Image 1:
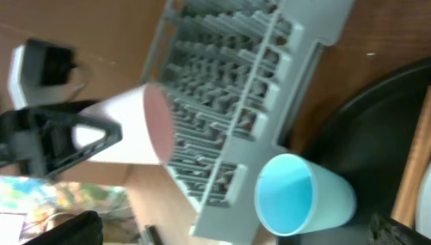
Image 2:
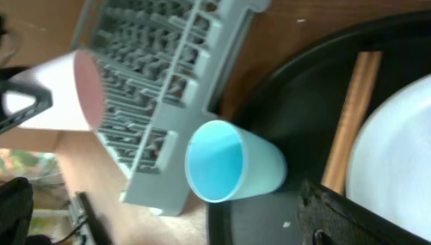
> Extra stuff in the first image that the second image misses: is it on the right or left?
left
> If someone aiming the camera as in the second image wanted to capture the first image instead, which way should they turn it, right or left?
left
